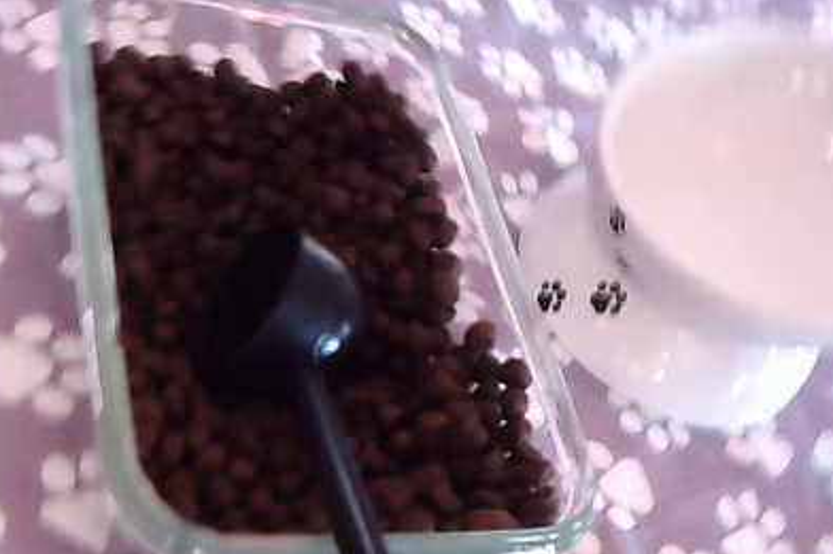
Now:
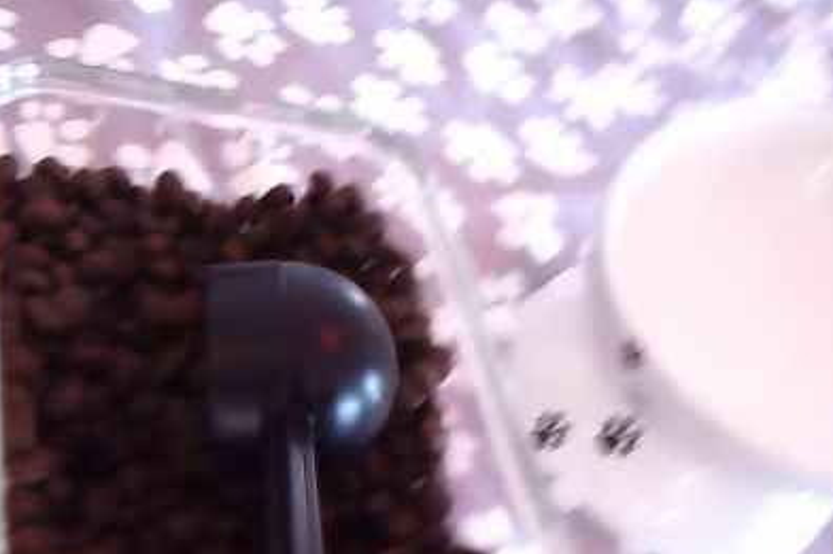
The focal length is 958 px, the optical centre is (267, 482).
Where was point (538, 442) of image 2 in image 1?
[542, 307]
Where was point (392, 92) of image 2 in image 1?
[432, 17]
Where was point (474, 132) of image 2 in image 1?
[505, 56]
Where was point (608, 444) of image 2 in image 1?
[600, 306]
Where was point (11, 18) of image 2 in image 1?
out of view
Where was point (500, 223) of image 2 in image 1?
[523, 130]
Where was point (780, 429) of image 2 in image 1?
[744, 278]
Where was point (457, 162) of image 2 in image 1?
[489, 76]
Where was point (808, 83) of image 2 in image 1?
[829, 29]
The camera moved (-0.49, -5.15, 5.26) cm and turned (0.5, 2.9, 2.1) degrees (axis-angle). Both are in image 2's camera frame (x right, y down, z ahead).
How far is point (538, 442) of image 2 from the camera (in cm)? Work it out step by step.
Match in image 1: (542, 307)
Lens distortion: small
Corrected for the turn = (542, 307) rotated by (-0.5, -2.9, -2.1) degrees = (484, 309)
Shift in y = 309 - 442 = -133 px
Pixels from centre = 309 - 482 = -173 px
Depth = (focal length * move down - pixels from centre * move ahead) / shift = (958 * (-5.15) - (-173) * 5.26) / (-133) = (-4933.7 - (-909.98)) / (-133) = -4023.72 / (-133) = 30.3 cm
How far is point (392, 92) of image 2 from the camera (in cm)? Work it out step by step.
Match in image 1: (432, 17)
Lens distortion: small
Corrected for the turn = (432, 17) rotated by (-0.5, -2.9, -2.1) degrees = (365, 26)
Shift in y = 26 - 92 = -66 px
Pixels from centre = 26 - 482 = -456 px
Depth = (focal length * move down - pixels from centre * move ahead) / shift = (958 * (-5.15) - (-456) * 5.26) / (-66) = (-4933.7 - (-2398.56)) / (-66) = -2535.14 / (-66) = 38.4 cm
